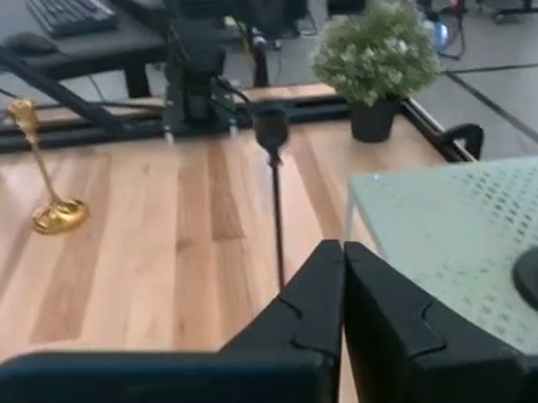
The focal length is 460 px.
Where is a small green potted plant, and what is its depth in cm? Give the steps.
Pixel: (375, 58)
Endpoints: (337, 93), (429, 37)
Apparent size = √((429 - 337)² + (93 - 37)²) = 108 px
Actual size ≈ 15.0 cm
Depth = focal length × actual size / apparent size = 460 × 15.0 / 108 = 63.9 cm
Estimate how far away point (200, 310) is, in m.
0.454
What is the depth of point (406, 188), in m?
0.391
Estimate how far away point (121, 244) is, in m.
0.538
